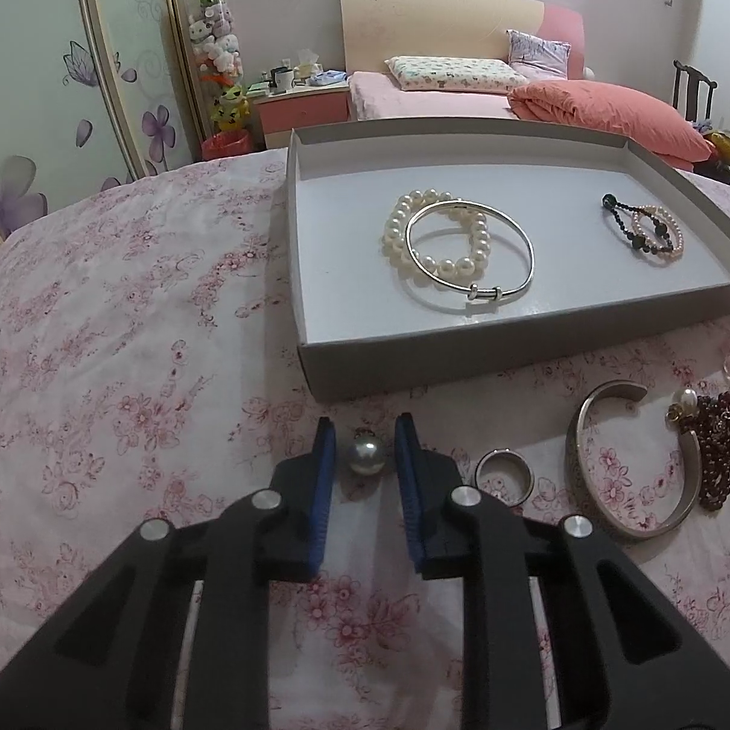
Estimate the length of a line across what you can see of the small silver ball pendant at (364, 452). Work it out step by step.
Real size ≈ 1.2 cm
Edge pixels: (347, 452), (384, 452)
Apparent size = 384 - 347 = 37 px
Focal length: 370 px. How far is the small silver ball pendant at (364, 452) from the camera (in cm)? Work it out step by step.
Depth = focal length * real size / apparent size = 370 * 1.2 / 37 = 12.0 cm
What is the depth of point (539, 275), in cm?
17.7
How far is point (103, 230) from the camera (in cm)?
24.0
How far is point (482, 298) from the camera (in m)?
0.162
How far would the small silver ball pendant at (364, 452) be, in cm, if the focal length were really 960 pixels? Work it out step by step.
Depth = focal length * real size / apparent size = 960 * 1.2 / 37 = 31.1 cm
